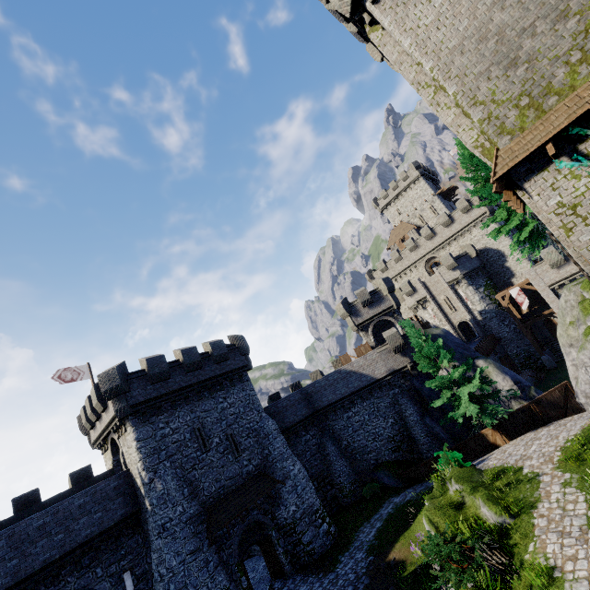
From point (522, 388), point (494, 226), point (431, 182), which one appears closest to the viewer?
point (522, 388)

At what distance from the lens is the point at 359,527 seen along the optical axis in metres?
21.3

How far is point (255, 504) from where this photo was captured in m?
20.0

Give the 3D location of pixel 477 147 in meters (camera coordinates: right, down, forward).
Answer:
(7.35, -5.94, 11.91)

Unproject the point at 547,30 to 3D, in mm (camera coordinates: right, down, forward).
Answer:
(8053, -8436, 9422)

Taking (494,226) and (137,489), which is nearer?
(137,489)

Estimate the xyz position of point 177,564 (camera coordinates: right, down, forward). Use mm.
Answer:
(-6475, 14854, 16250)

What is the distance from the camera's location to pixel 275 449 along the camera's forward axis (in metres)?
23.5

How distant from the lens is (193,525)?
17.8m

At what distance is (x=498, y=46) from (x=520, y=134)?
3205mm

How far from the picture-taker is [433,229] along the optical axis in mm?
45375

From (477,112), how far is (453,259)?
32.4 m

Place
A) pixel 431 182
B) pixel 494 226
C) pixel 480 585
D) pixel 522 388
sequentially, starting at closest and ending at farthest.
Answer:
pixel 480 585 → pixel 522 388 → pixel 494 226 → pixel 431 182

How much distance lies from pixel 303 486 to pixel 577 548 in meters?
17.6

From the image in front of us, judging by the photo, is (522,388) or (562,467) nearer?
(562,467)

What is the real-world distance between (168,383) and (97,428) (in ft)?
25.4

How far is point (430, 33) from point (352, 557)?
90.2 ft

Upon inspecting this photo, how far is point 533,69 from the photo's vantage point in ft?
32.0

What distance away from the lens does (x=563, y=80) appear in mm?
9289

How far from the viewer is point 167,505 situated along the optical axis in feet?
57.7

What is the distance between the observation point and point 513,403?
2417 centimetres

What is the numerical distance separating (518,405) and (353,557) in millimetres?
17309

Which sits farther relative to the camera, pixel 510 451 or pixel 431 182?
pixel 431 182
